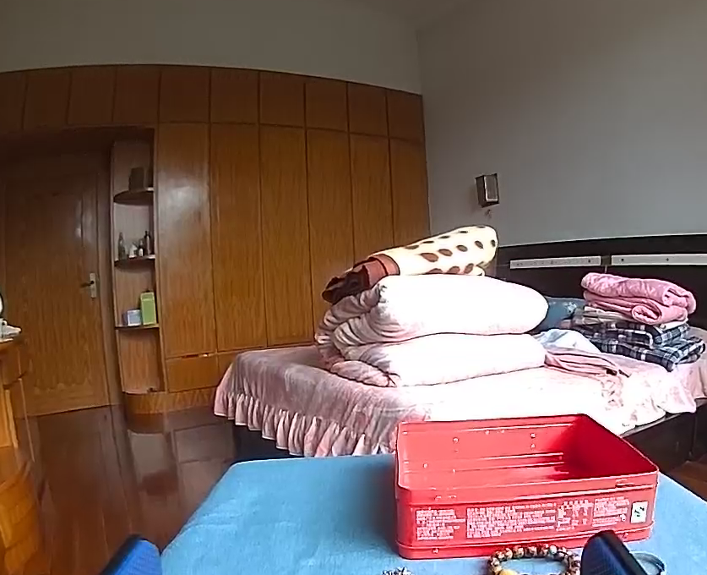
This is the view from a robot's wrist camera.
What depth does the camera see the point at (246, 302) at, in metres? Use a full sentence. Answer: The point at (246, 302) appears at a camera distance of 3.74 m.
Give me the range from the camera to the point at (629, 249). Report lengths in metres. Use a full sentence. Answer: The z-distance from the camera to the point at (629, 249) is 2.75 m.
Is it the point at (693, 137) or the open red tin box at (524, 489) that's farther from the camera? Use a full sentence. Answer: For the point at (693, 137) versus the open red tin box at (524, 489), the deeper object is the point at (693, 137).
